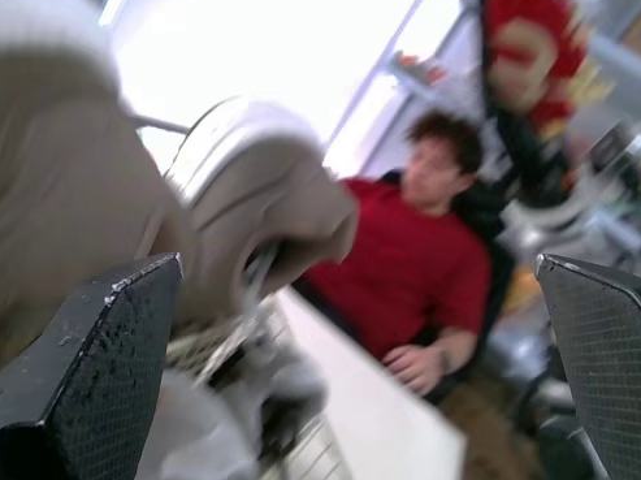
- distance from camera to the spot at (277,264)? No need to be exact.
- 28 centimeters.
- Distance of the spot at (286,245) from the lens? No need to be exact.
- 28 centimeters.
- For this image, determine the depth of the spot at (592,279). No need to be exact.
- 8 centimeters.
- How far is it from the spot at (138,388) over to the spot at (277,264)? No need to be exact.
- 20 centimeters.
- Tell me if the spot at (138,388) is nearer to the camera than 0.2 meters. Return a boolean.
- True
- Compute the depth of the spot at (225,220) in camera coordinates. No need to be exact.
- 25 centimeters.
